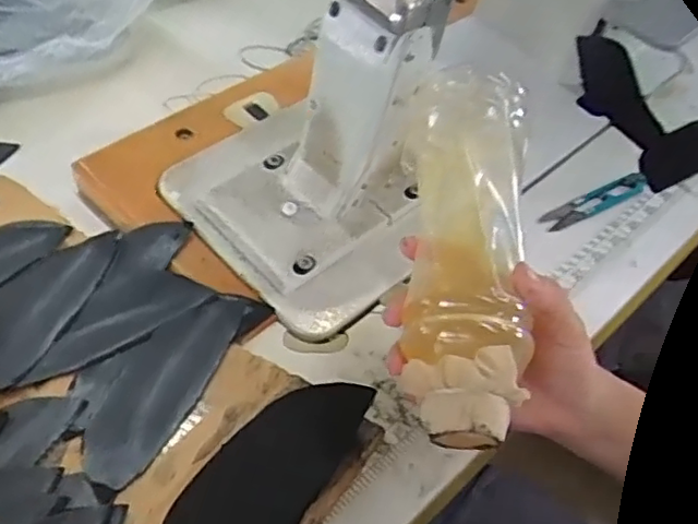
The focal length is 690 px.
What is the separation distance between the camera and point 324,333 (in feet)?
1.491

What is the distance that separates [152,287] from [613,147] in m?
0.416

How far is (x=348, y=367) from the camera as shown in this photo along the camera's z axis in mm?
436

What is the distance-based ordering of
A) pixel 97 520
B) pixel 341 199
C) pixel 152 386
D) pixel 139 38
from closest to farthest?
pixel 97 520, pixel 152 386, pixel 341 199, pixel 139 38

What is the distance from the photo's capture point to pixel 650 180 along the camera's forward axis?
574 mm

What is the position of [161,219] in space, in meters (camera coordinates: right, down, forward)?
(-0.133, -0.030, 0.491)

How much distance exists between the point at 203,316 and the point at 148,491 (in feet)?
0.385

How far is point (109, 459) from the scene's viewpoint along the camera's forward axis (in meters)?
0.379

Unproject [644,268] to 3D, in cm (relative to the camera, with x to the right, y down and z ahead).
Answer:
(21.6, 0.4, 50.8)

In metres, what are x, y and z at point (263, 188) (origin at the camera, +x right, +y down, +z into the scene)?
(-0.063, -0.054, 0.507)

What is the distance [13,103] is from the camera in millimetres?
564

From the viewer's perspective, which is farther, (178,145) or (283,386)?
(178,145)

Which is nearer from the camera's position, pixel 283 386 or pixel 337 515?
pixel 337 515

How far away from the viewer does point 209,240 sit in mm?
481

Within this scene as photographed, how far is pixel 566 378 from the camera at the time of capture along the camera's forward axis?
1.266 feet

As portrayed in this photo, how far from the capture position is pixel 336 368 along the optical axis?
433mm

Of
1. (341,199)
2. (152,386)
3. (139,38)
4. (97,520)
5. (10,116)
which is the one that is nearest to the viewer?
(97,520)

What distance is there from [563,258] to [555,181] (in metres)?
0.096

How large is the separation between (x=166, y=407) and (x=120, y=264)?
11.5cm

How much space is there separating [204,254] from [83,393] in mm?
121

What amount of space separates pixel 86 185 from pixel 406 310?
27.6 cm

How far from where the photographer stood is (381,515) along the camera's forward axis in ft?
1.234
